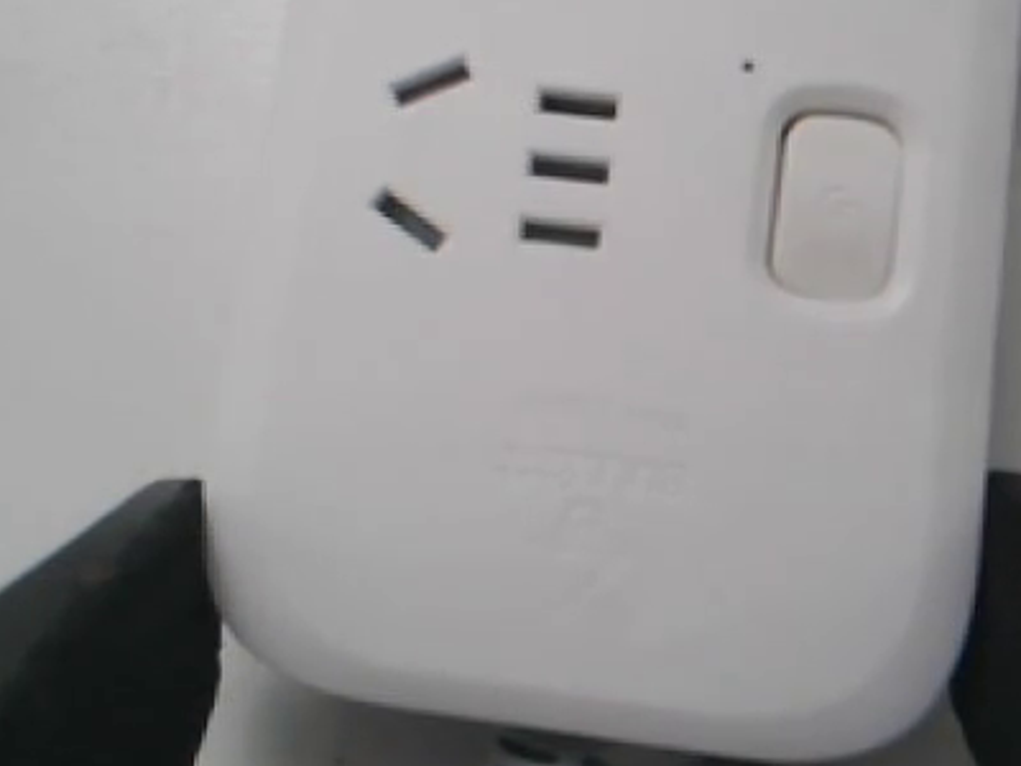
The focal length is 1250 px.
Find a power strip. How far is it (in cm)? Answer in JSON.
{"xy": [608, 402], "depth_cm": 10.6}
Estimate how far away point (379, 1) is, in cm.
11.3
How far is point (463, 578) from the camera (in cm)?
10.4
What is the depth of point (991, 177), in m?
0.112
